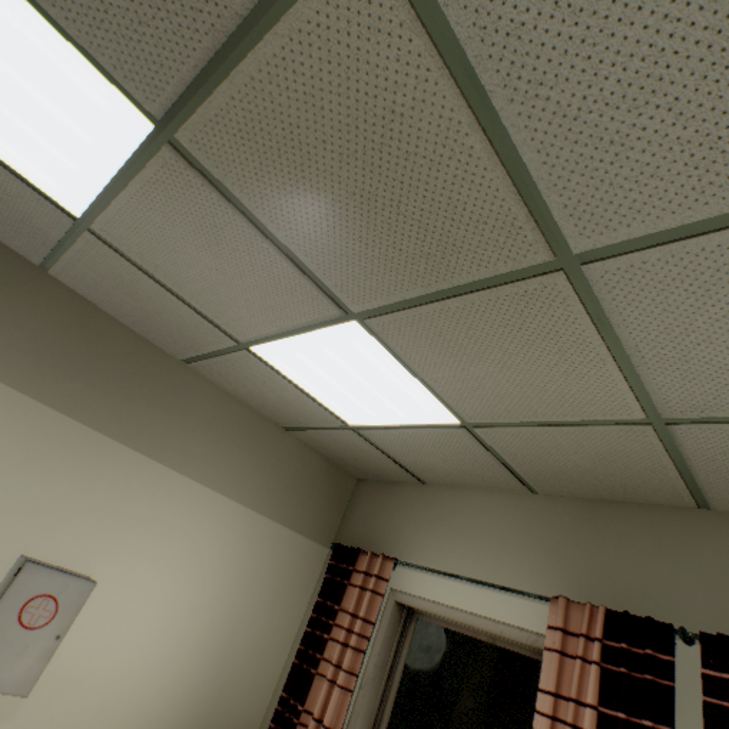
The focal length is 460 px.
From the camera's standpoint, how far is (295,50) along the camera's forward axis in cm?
119

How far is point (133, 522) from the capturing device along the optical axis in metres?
3.17

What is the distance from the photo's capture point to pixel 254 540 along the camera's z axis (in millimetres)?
3734

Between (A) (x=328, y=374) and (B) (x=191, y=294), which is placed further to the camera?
(A) (x=328, y=374)

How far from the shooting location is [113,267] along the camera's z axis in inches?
102

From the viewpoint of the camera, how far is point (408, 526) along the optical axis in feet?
12.4

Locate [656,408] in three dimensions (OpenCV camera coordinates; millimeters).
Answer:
(1234, 188, 1844)

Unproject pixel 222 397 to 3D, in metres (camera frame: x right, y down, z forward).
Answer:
(-1.10, 0.26, 3.69)

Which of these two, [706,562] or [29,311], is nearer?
[706,562]

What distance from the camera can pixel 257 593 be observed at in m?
3.70

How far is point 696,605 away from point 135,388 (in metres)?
3.60

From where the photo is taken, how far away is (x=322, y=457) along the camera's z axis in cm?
428

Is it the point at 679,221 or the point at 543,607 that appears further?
the point at 543,607

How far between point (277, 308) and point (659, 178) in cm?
170

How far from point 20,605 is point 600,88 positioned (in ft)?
11.2

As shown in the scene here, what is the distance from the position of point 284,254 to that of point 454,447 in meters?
1.72

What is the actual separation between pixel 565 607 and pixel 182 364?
2.99m

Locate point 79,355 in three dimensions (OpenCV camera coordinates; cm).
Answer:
(-181, -5, 307)

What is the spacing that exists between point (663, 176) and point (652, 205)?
85 mm

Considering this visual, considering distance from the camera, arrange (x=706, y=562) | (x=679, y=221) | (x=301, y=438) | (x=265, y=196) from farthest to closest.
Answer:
(x=301, y=438) → (x=706, y=562) → (x=265, y=196) → (x=679, y=221)

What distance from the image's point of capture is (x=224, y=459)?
3641 mm

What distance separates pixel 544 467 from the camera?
8.95 ft

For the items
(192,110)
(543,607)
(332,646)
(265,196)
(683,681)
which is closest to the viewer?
(192,110)
